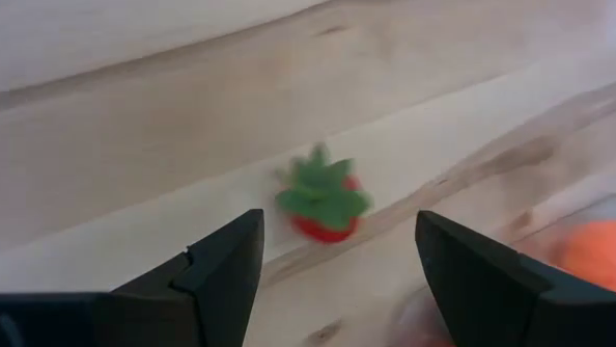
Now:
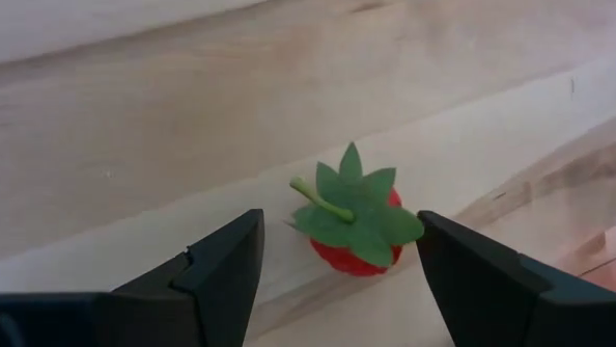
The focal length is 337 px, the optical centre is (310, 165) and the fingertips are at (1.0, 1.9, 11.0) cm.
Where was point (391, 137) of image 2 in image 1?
[354, 135]
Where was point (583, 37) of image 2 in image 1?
[509, 52]
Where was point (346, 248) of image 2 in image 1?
[317, 220]
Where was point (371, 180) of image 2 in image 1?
[332, 169]
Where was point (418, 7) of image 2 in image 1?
[375, 29]
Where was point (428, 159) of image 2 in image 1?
[384, 151]
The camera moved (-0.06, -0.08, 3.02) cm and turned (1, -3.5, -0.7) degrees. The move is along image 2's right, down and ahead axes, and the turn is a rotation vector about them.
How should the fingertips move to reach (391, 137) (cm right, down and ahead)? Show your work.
Match in image 1: (354, 135)
Lens distortion: small
With the camera's turn undone = (354, 135) rotated by (-1, 3.5, 0.7) degrees = (375, 141)
Disparity in x = 375 - 391 = -16 px
Pixels from centre = 375 - 310 = 65 px
Depth = (focal length * move right - pixels from centre * move ahead) / disparity = (337 * (-0.06) - 65 * 3.02) / (-16) = (-20.22 - 196.3) / (-16) = -216.52 / (-16) = 13.5 cm
Right of the camera = (x - centre x) * depth / focal length = (391 - 310) * 13.5 / 337 = 3.2 cm
Down from the camera = (y - centre y) * depth / focal length = (137 - 165) * 13.5 / 337 = -1.1 cm
From the fingertips = (right, down, depth) - fingertips = (3.2, -1.1, 13.5) - (1.0, 1.9, 11.0) = (2.2, -3.0, 2.5) cm
If I closed now, would that point be between the fingertips? no
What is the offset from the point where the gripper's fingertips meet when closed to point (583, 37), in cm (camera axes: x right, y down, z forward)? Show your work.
Match in image 1: (509, 52)
Lens distortion: small
With the camera's turn undone = (509, 52) rotated by (-1, 3.5, 0.7) degrees = (538, 57)
Disparity in x = 538 - 583 = -45 px
Pixels from centre = 538 - 310 = 228 px
Depth = (focal length * move right - pixels from centre * move ahead) / disparity = (337 * (-0.06) - 228 * 3.02) / (-45) = (-20.22 - 688.56) / (-45) = -708.78 / (-45) = 15.8 cm
Right of the camera ≈ 13.0 cm
Down from the camera ≈ -6.1 cm
From the fingertips = (right, down, depth) - fingertips = (13.0, -6.1, 15.8) - (1.0, 1.9, 11.0) = (12.0, -8.0, 4.8) cm
If I closed now, would that point be between the fingertips? no
